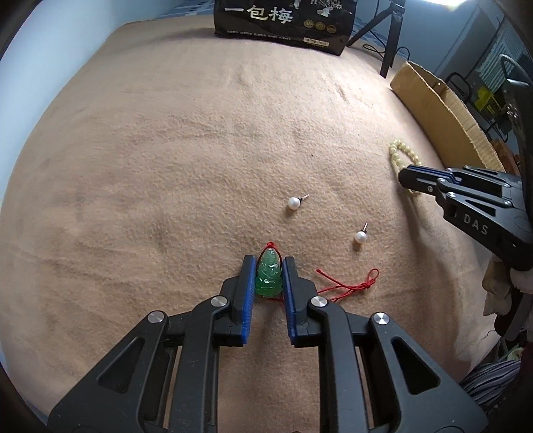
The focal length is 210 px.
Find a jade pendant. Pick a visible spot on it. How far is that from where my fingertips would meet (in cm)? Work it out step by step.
Where the fingertips would meet: at (266, 263), depth ≈ 13.1 cm
Jade pendant: at (268, 279), depth ≈ 11.0 cm
Ahead = object depth − fingertip depth = 11.0 − 13.1 = -2.1 cm
Right of the fingertips ≈ 0.1 cm
Down from the fingertips ≈ 0.4 cm
Straight-line distance = √(ahead² + right² + down²) = √((-2.1)² + 0.1² + 0.4²) = 2.1 cm
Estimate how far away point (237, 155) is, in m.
0.151
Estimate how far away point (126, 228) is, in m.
0.116
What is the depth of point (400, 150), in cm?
19.0
